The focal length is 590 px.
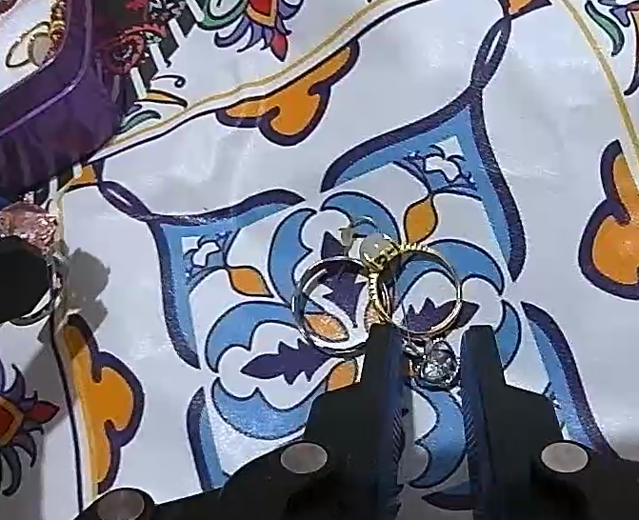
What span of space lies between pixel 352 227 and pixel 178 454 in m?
0.065

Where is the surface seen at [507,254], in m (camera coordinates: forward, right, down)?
(0.120, 0.039, -0.001)

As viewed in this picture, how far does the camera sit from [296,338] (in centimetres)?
13.2

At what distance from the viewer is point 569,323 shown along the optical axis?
0.115 meters

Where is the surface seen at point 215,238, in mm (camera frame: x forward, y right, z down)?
(143, -25, -5)

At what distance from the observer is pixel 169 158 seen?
0.500ft

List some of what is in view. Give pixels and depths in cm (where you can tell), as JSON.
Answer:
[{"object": "tin", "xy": [77, 103], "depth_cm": 14.7}, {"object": "small silver ring", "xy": [436, 363]}, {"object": "pale bead", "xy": [377, 249], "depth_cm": 13.1}]

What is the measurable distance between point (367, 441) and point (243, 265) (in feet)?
0.207

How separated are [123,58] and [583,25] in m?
0.137

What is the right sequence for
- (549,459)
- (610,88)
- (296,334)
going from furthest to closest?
(296,334) → (610,88) → (549,459)

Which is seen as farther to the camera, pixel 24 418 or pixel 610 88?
pixel 24 418

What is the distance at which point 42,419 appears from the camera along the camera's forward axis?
0.134 m

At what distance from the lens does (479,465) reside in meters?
0.085

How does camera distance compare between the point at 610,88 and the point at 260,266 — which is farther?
the point at 260,266

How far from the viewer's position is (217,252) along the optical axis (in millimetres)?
142

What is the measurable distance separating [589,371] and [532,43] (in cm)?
7.3

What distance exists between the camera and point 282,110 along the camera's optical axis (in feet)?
0.479

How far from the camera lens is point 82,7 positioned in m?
0.145
